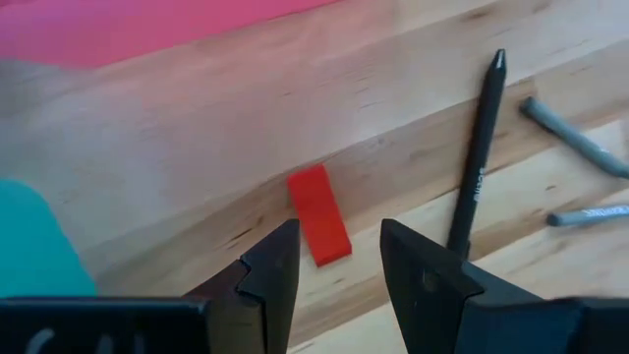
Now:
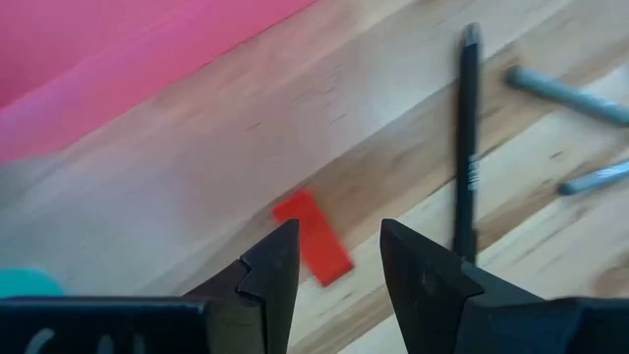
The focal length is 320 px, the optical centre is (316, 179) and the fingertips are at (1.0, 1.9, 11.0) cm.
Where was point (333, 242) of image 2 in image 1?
[337, 224]
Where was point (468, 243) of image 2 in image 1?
[463, 250]
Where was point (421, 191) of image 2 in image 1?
[427, 192]
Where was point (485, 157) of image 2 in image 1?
[489, 175]
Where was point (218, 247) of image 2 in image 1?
[222, 206]
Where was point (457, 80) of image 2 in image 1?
[478, 98]
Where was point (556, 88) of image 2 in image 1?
[562, 125]
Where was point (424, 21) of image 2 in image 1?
[461, 36]
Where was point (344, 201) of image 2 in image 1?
[355, 185]
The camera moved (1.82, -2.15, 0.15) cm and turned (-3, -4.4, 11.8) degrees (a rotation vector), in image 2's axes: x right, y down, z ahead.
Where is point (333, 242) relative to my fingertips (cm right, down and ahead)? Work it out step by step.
Match in image 1: (337, 224)
Lens distortion: small
Without the rotation = (337, 224) rotated by (3, 4.4, -11.8) degrees = (369, 200)
Disparity in y = 200 - 242 = -42 px
Pixels from centre = 200 - 179 = 21 px
Depth = (focal length · move down - pixels from centre · move ahead) / disparity = (320 · (-2.15) - 21 · 0.15) / (-42) = (-688 - 3.15) / (-42) = -691.15 / (-42) = 16.5 cm
Right of the camera = (x - centre x) · depth / focal length = (333 - 316) · 16.5 / 320 = 0.9 cm
Down from the camera = (y - centre y) · depth / focal length = (242 - 179) · 16.5 / 320 = 3.2 cm
From the fingertips = (right, down, depth) - fingertips = (0.9, 3.2, 16.5) - (1.0, 1.9, 11.0) = (-0.1, 1.3, 5.5) cm
Between the fingers? no
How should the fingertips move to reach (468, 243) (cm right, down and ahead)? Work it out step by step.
Match in image 1: (463, 250)
Lens distortion: small
Without the rotation = (463, 250) rotated by (3, 4.4, -11.8) degrees = (503, 200)
Disparity in y = 200 - 243 = -43 px
Pixels from centre = 200 - 179 = 21 px
Depth = (focal length · move down - pixels from centre · move ahead) / disparity = (320 · (-2.15) - 21 · 0.15) / (-43) = (-688 - 3.15) / (-43) = -691.15 / (-43) = 16.1 cm
Right of the camera = (x - centre x) · depth / focal length = (468 - 316) · 16.1 / 320 = 7.6 cm
Down from the camera = (y - centre y) · depth / focal length = (243 - 179) · 16.1 / 320 = 3.2 cm
From the fingertips = (right, down, depth) - fingertips = (7.6, 3.2, 16.1) - (1.0, 1.9, 11.0) = (6.6, 1.3, 5.1) cm
Between the fingers? no
